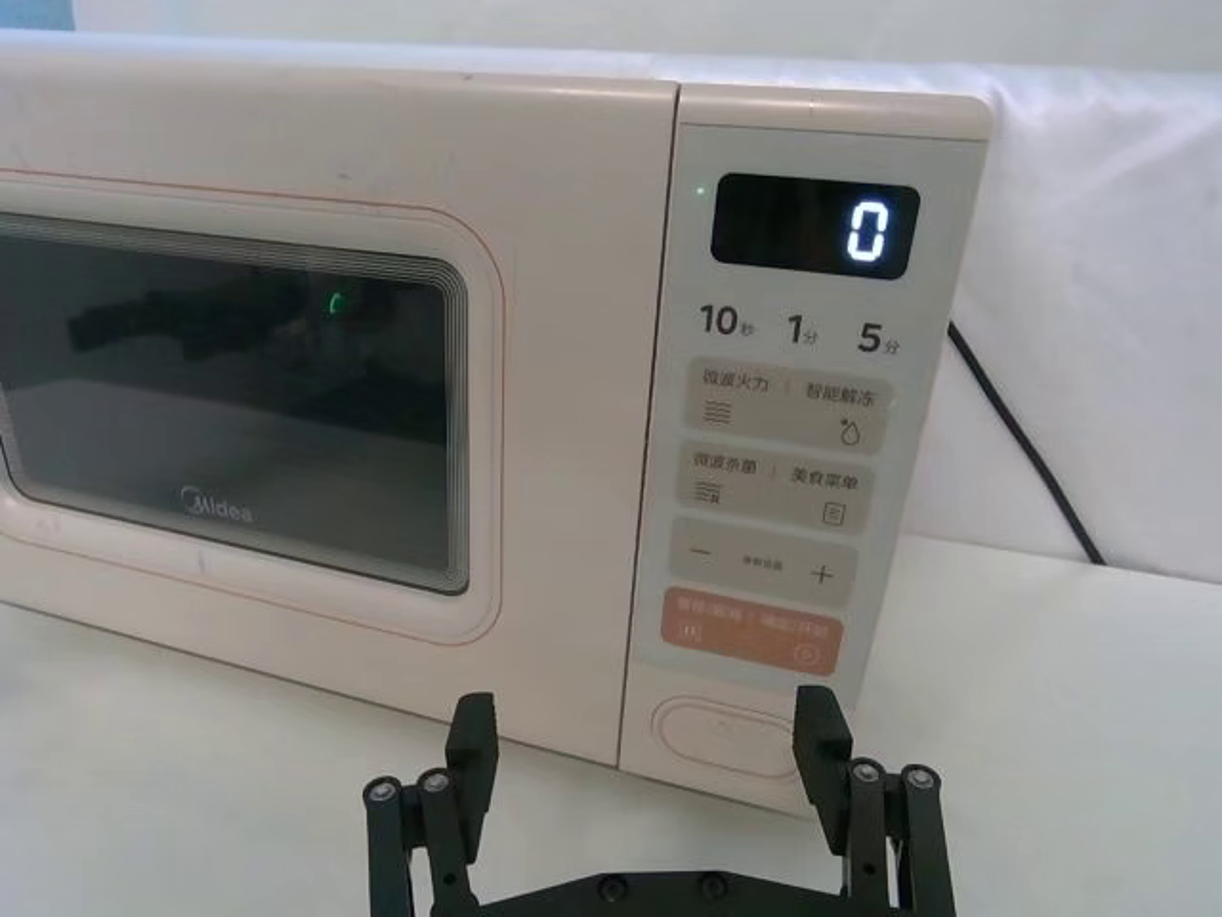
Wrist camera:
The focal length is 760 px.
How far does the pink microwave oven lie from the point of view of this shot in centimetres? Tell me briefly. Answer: Roughly 22.9 cm.
